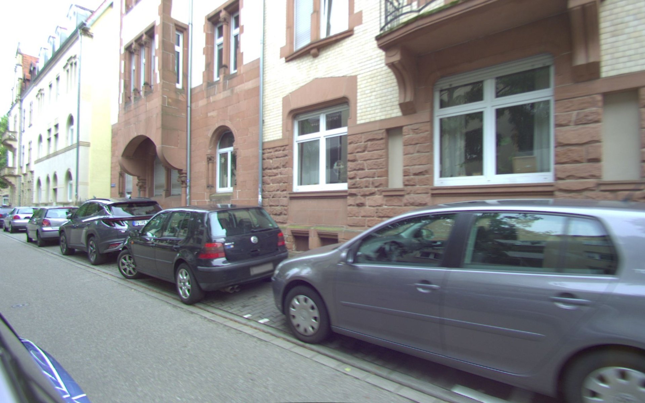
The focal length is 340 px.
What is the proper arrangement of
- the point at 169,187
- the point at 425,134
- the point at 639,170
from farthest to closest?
the point at 169,187, the point at 425,134, the point at 639,170

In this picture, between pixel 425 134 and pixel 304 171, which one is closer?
pixel 425 134

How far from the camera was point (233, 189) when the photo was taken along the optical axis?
10747 mm

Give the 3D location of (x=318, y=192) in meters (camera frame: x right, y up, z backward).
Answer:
(0.03, 0.19, -8.01)

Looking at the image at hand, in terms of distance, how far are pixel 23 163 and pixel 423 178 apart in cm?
4266

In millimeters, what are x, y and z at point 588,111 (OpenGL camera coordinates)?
(3800, 1212, -4701)

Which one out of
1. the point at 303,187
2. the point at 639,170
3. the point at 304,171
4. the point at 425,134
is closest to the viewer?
the point at 639,170

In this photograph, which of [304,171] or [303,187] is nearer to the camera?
[303,187]

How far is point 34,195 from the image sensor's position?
29441 mm

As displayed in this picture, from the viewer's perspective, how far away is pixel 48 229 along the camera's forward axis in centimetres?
1195

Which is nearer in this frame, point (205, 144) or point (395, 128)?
point (395, 128)

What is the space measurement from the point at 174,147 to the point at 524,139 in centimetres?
1128

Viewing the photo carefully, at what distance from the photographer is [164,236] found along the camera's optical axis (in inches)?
217

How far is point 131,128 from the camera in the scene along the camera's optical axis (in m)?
12.9

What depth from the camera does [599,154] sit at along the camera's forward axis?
4.62m

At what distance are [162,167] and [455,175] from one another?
39.2 ft

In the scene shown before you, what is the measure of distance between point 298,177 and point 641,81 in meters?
6.55

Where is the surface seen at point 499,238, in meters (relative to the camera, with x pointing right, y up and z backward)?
(2.00, -0.41, -3.70)

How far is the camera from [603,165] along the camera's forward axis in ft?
15.0

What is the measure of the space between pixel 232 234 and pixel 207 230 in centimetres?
40

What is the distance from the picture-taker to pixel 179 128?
11761mm

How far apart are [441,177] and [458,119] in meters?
1.23

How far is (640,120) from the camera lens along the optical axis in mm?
4500
